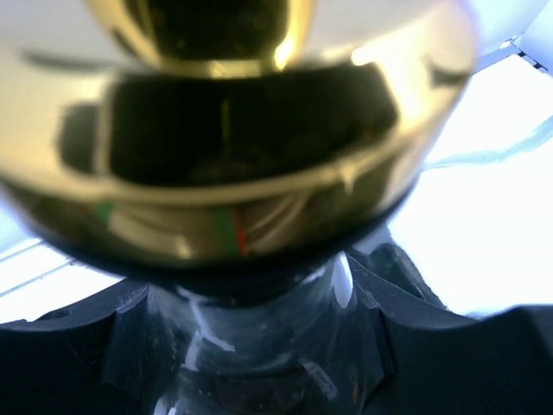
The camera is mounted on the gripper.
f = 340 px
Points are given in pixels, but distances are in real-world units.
Judging from the image, how far is pixel (505,228) from pixel (511,294)? Tell me briefly.

The Euclidean distance from pixel (505,228) to pixel (511,294) measures 2.7 in.

Could you estimate how far pixel (505,228) is from the camera? Use a full sentence.

The estimated depth of pixel (505,228) from the camera is 13.2 in.

Is pixel (504,15) nearer to the camera than pixel (448,252), or the other way round? Use a full sentence.

Of pixel (504,15) and pixel (448,252), the one nearer the lens is pixel (448,252).

Check which of pixel (57,303) and pixel (496,79) is farther from the camera. Use a full sentence.

Comparing how far pixel (57,303) and pixel (496,79) are from the camera, the farther is pixel (496,79).

If I'm looking through this camera, how far away is pixel (465,230)? Tell me briefly.

In camera coordinates, pixel (465,230) has a depth of 12.9 in.

Distance of pixel (511,294) from the lens? Tell me briefly.

Pixel (511,294) sits 11.9 in from the camera.

distance from pixel (465,230) to pixel (448,252)? Tell me briefly.

Pixel (465,230) and pixel (448,252) are 1.3 in apart.

